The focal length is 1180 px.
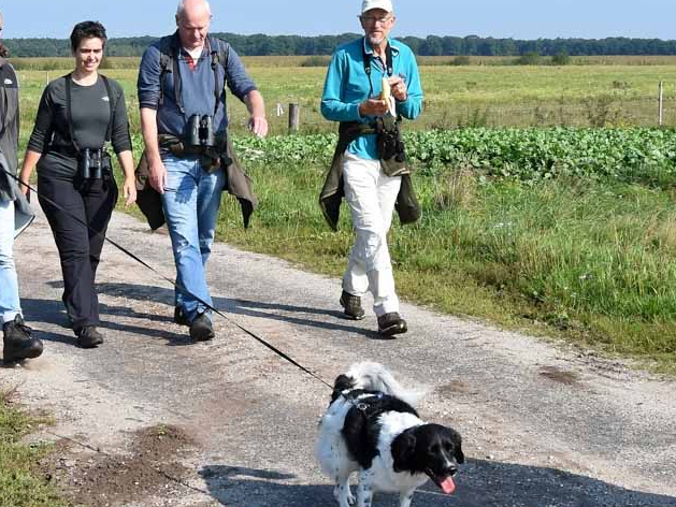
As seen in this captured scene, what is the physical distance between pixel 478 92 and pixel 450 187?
51.7 metres

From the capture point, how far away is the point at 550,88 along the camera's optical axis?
69.6 metres

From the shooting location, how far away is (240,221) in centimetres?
1286

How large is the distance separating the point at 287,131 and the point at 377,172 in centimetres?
2222

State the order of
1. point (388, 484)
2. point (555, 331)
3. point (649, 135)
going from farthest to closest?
point (649, 135) > point (555, 331) > point (388, 484)

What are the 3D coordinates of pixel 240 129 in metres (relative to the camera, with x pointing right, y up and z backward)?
(-2.41, 3.09, -29.67)

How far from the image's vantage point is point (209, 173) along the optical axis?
8002 mm

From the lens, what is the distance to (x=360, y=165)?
7.96 m

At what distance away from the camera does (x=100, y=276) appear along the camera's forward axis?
10.2 meters

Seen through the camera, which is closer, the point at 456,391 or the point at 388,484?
the point at 388,484

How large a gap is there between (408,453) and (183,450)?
166 centimetres

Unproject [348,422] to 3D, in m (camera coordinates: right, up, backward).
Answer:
(0.04, -0.67, -4.71)

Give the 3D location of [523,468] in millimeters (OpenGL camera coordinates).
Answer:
(855, -991, -5382)

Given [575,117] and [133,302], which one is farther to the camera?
[575,117]

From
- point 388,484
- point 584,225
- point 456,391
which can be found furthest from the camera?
point 584,225

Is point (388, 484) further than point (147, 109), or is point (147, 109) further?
point (147, 109)

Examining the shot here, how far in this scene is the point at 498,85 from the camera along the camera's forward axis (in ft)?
243

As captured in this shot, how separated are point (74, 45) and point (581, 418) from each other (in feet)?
12.5

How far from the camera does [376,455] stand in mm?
4560

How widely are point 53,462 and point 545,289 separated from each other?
4557mm

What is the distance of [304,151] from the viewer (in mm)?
20091

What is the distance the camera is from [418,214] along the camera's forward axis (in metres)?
8.41

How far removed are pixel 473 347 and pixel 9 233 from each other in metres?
3.00
